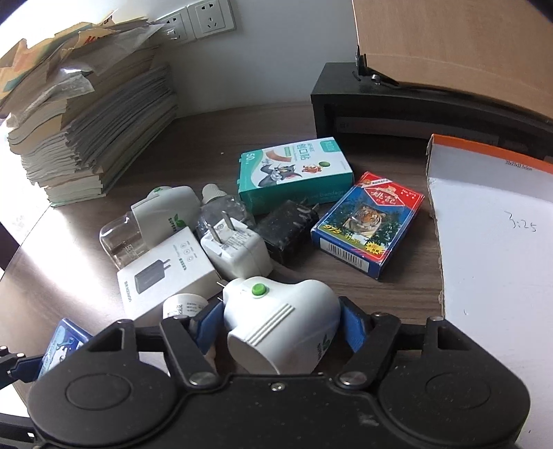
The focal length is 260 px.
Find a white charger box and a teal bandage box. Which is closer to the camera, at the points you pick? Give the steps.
White charger box: at (177, 265), depth ≈ 17.7 cm
Teal bandage box: at (311, 172), depth ≈ 21.3 cm
Depths: 17.7 < 21.3
Closer to the camera: white charger box
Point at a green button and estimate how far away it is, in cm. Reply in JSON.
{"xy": [260, 289], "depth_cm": 12.3}
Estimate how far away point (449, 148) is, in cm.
19.6
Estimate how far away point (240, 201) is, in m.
0.212
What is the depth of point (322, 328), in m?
0.112
